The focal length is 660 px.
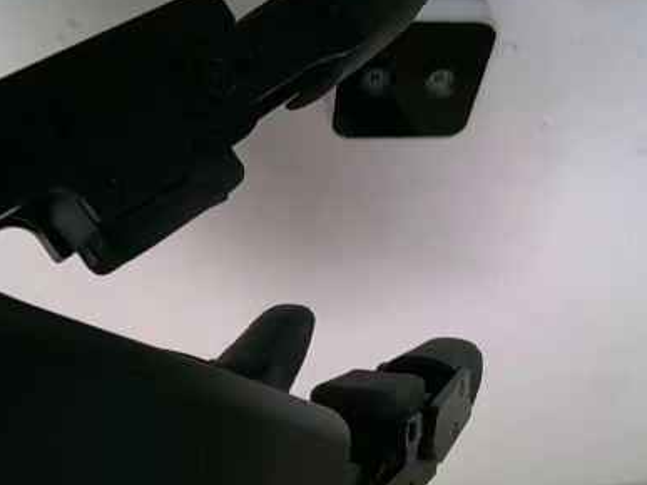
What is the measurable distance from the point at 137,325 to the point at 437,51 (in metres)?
0.21

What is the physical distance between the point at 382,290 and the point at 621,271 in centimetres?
11.7

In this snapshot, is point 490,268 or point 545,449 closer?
point 490,268

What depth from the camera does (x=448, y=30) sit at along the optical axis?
17.8cm

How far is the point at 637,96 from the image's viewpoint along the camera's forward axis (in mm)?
229

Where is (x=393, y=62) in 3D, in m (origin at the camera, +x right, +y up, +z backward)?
(0.019, 0.050, -0.184)

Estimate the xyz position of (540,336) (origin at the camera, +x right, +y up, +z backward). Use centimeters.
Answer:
(12.2, -5.3, -37.4)

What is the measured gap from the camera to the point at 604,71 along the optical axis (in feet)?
0.72

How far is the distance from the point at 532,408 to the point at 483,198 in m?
0.25

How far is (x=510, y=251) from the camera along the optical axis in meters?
0.30

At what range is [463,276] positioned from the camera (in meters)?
0.32

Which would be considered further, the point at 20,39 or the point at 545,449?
the point at 545,449

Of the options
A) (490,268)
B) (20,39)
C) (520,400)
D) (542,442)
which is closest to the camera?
(20,39)

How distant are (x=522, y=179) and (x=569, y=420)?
0.30 metres

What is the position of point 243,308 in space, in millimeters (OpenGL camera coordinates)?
(-39, -32, -319)

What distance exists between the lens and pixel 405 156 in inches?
9.61

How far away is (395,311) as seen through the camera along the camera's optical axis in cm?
33.8

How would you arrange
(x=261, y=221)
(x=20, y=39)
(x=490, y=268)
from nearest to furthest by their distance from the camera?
(x=20, y=39) → (x=261, y=221) → (x=490, y=268)

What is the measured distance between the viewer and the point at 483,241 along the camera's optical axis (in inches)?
11.55

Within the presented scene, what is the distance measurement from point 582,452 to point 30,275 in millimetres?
471

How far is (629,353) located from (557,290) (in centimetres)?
10.7

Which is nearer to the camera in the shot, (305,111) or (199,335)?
(305,111)

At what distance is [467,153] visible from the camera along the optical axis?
0.806ft
